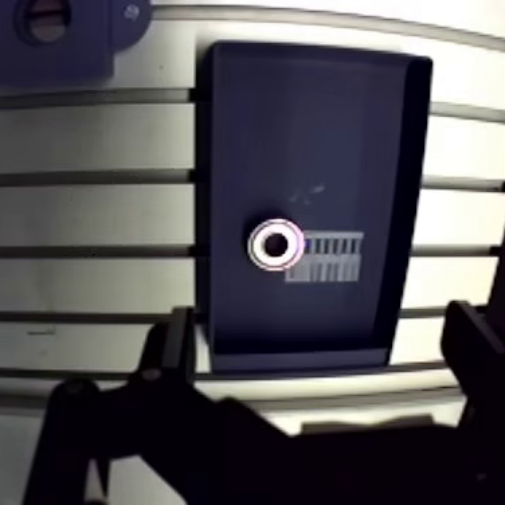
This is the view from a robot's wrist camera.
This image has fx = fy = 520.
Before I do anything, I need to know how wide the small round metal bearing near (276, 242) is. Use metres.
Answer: Close to 0.035m.
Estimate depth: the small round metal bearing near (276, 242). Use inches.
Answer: It's roughly 12.8in from the lens.
